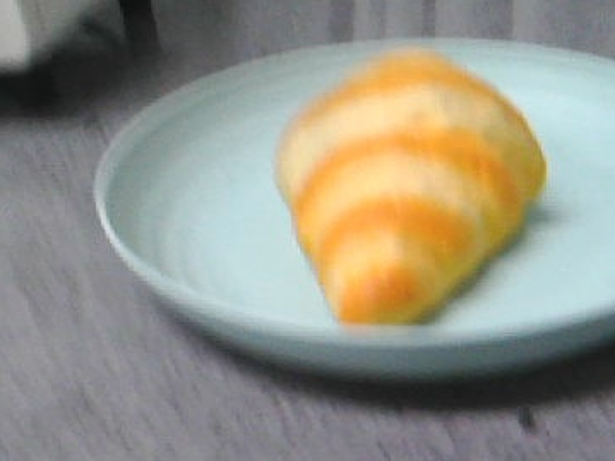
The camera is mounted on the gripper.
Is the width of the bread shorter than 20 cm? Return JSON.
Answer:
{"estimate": true}
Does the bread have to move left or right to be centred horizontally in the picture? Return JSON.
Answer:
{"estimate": "left"}
